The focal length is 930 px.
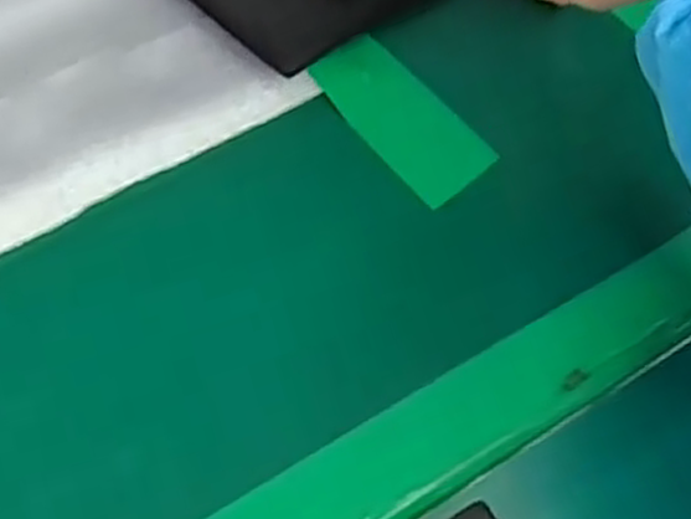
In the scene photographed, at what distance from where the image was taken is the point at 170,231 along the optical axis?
399 mm

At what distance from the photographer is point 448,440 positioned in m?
0.37

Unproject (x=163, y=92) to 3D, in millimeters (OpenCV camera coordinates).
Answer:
(-85, -78, 425)

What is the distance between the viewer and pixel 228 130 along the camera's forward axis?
1.379 feet

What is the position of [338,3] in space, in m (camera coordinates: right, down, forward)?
(-0.004, -0.126, 0.457)

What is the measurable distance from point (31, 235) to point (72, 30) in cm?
12.0

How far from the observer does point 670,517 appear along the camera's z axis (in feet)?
1.31

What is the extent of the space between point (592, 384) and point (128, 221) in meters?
0.20

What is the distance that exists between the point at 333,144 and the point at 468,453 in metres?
0.15

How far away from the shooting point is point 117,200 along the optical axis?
39.1 cm

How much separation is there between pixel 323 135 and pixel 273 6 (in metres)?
0.07

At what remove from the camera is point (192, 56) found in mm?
437

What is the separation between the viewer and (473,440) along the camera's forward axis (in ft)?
1.21

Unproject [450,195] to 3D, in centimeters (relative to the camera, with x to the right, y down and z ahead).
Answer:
(4.6, -2.9, 42.9)

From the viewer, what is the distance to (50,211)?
380 mm

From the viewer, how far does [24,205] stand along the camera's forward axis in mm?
380
